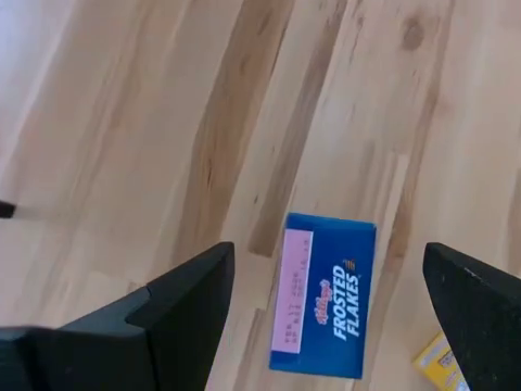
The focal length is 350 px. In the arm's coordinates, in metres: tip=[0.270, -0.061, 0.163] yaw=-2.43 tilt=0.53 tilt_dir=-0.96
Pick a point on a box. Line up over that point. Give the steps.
Box: pixel (325, 311)
Going straight down, the gripper lands at: (318, 260)
Offset right in the image ≈ 0.003 m
Offset up in the image ≈ -0.022 m
Image right, in the arm's axes = (cos(yaw), sin(yaw)) = (cos(-2.43), sin(-2.43)) = (-0.757, -0.653)
Image up, in the arm's axes = (-sin(yaw), cos(yaw)) = (0.653, -0.757)
Move = offset right × image right + offset up × image up = 0.003 × (-0.757, -0.653) + (-0.022) × (0.653, -0.757) = (-0.017, 0.015) m
Target = tip + move = (0.270, -0.061) + (-0.017, 0.015) = (0.253, -0.046) m
Length of the move = √((-0.017)² + 0.015²) = 0.023 m
Already lined up (within 0.02 m)? 0.023 ≥ 0.02, so no
